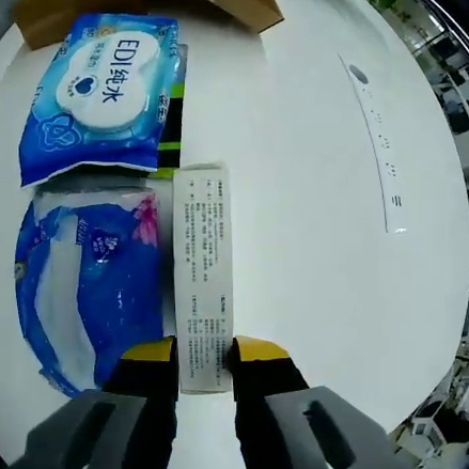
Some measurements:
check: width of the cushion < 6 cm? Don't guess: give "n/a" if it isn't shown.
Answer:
n/a
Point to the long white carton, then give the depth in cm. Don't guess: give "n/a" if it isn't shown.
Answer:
(x=204, y=276), 10 cm
